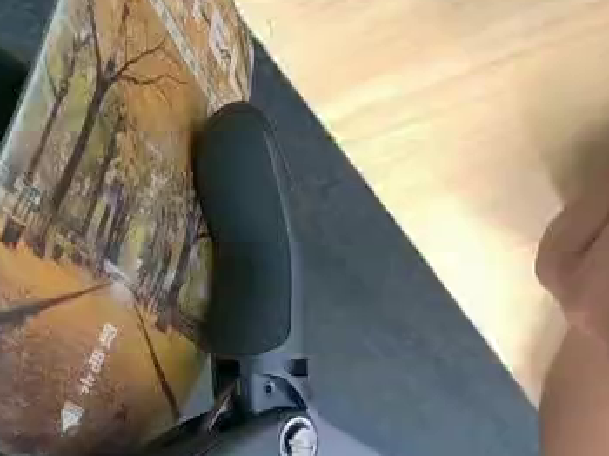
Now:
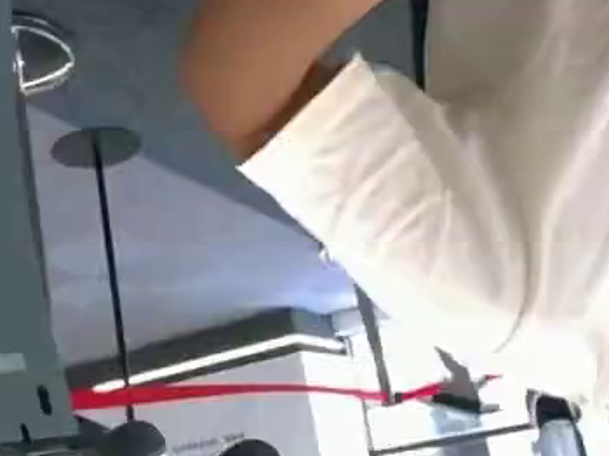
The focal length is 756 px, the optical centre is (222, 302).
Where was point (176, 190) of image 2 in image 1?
[334, 443]
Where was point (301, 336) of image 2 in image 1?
out of view
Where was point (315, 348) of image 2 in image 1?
out of view
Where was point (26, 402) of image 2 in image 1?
out of view
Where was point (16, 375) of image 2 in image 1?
out of view
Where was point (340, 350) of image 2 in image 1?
out of view
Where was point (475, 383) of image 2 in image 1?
out of view
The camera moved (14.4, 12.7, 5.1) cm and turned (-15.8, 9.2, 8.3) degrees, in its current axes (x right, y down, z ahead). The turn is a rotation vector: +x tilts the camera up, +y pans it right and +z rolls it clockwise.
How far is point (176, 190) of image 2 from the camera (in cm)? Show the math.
In image 1: (334, 443)
Lens distortion: small
Without the rotation = (334, 443) rotated by (15.8, -9.2, -8.3) degrees = (215, 224)
Disparity in x = 215 - 176 = 39 px
Pixels from centre = 215 - 222 = -7 px
Depth = (focal length · move right - pixels from centre · move ahead) / disparity = (756 · 14.4 - (-7) · 5.1) / 39 = (10886.4 - (-35.7)) / 39 = 10922.1 / 39 = 280.1 cm
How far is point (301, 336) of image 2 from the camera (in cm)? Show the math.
In image 1: out of view, so can't triangulate
Depth ≈ 527.9 cm
